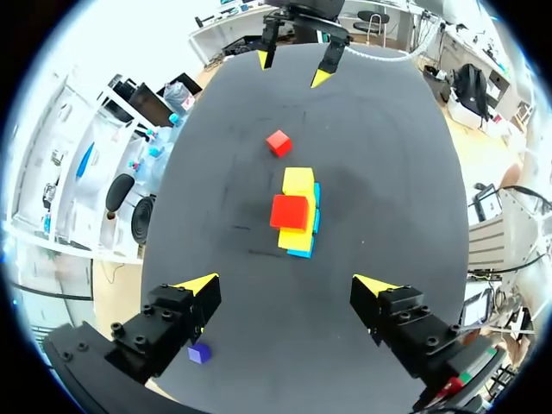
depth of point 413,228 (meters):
0.234
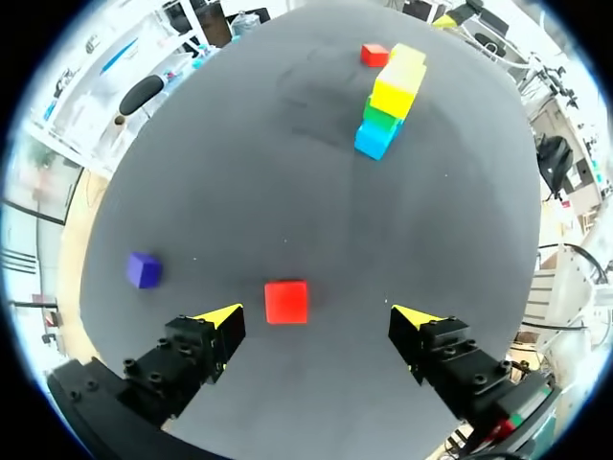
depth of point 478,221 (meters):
0.176
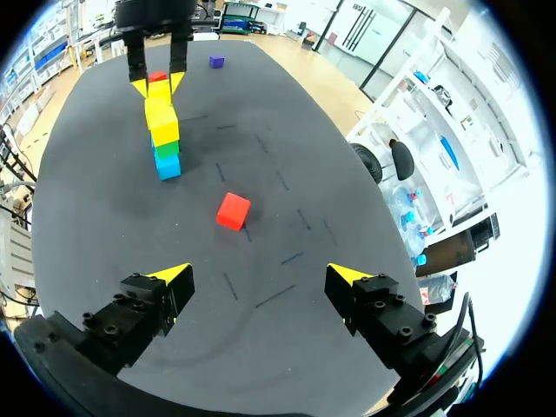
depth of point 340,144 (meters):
0.359
